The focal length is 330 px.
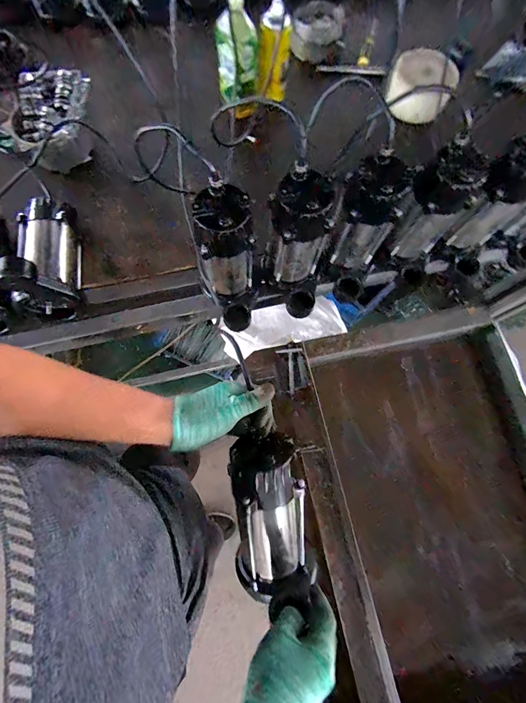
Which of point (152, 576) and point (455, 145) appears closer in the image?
point (152, 576)

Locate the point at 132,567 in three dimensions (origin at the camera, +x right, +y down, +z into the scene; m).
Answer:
(-0.126, 0.208, 0.310)

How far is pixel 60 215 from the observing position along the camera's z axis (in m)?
0.62

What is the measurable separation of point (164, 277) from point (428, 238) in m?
0.53

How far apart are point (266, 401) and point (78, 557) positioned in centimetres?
23.5

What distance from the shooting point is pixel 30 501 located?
22.1 cm

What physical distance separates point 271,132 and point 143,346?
82.0 centimetres

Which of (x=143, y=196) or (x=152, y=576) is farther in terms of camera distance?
(x=143, y=196)

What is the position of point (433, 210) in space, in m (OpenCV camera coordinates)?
(0.285, -0.235, 0.555)

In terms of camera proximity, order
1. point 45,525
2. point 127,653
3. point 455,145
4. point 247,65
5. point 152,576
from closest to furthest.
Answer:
1. point 45,525
2. point 127,653
3. point 152,576
4. point 455,145
5. point 247,65

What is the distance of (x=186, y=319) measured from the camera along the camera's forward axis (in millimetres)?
688

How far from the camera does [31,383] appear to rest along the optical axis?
13.76 inches

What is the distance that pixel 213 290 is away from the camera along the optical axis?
0.64 metres

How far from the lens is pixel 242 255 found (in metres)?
0.56

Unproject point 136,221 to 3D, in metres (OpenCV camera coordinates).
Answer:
(-0.290, -0.295, 0.743)

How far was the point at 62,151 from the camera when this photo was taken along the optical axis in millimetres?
700

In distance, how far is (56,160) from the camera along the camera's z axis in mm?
706

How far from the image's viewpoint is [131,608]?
0.945 ft

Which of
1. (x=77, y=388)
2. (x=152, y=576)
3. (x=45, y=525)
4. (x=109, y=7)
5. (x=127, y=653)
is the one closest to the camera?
(x=45, y=525)

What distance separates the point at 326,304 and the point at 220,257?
0.59 metres

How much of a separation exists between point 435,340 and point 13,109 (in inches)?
42.14

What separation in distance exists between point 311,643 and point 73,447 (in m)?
0.35

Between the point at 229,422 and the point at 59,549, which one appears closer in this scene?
the point at 59,549
